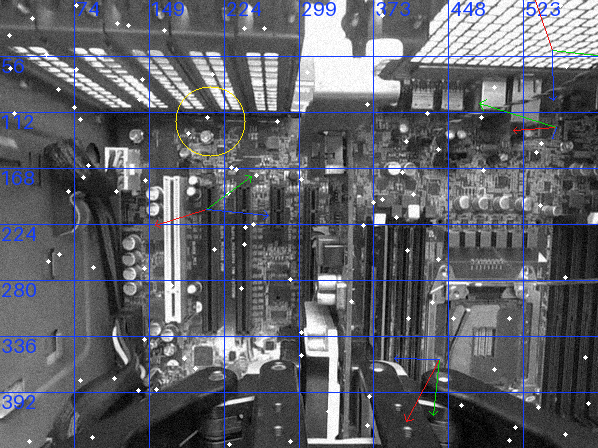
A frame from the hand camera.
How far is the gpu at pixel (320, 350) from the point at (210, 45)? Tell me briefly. Straight line: 109 mm.
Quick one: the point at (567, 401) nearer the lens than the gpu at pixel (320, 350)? no
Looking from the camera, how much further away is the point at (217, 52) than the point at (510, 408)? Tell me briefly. 43 mm, approximately.
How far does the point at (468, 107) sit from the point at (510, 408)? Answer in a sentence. I'd say 182 mm.
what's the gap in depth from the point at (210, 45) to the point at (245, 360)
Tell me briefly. Around 108 mm, I think.
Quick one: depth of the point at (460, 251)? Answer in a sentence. Its depth is about 236 mm.
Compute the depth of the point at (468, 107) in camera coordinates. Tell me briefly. Looks like 217 mm.
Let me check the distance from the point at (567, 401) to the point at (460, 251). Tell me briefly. Around 128 mm.
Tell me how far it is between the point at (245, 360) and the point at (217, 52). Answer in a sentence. They're about 176 mm apart.
